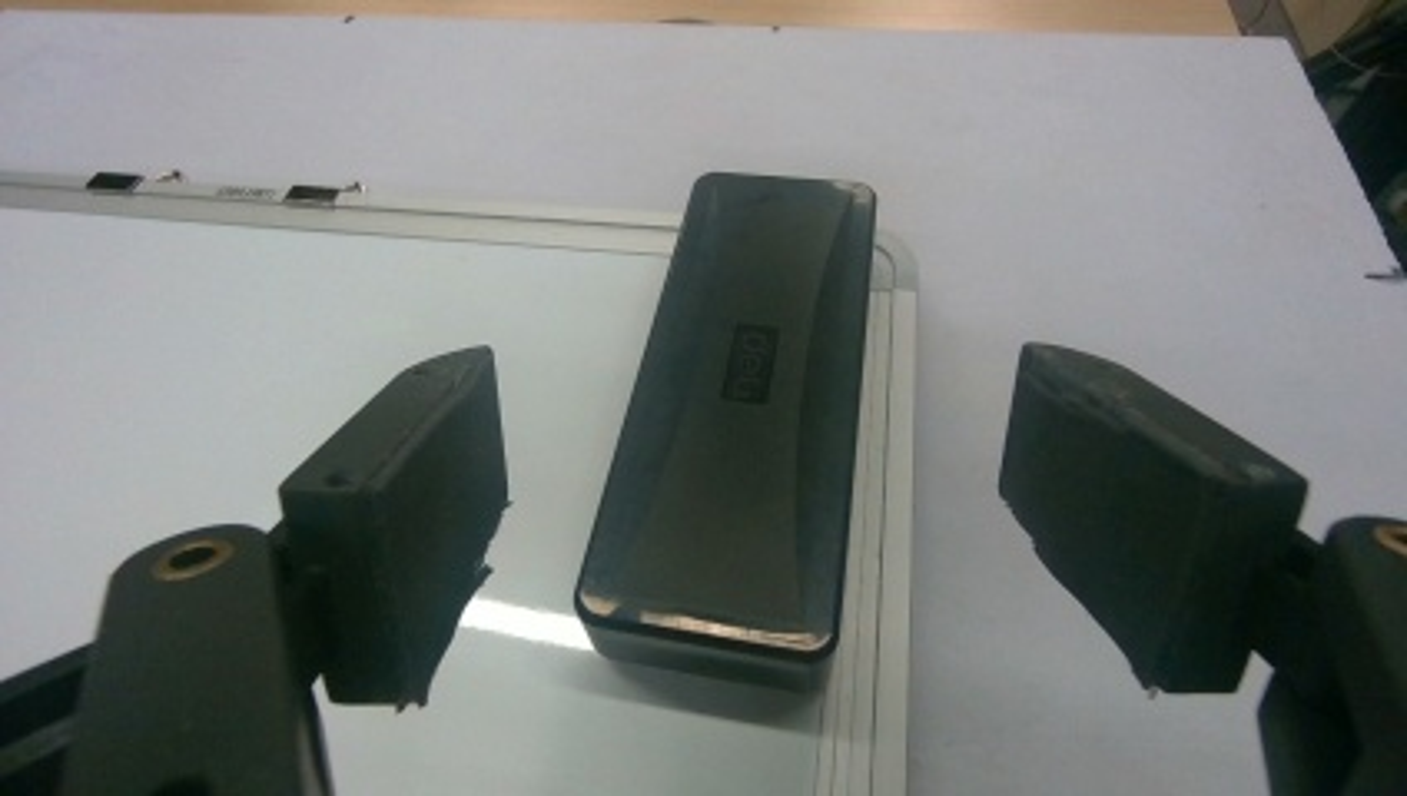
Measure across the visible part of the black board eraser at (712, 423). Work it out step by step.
Physical size ≈ 4.8 cm
Edges: (628, 414), (853, 439)
Apparent size = √((853 - 628)² + (439 - 414)²) = 226 px
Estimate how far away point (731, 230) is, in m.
0.186
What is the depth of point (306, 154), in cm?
27.9
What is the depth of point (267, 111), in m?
0.298
